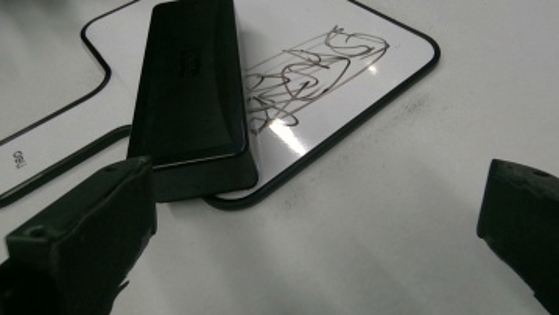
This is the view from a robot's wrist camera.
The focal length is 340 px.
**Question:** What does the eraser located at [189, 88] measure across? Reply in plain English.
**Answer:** Side to side, the width of the eraser located at [189, 88] is about 4.8 centimetres.

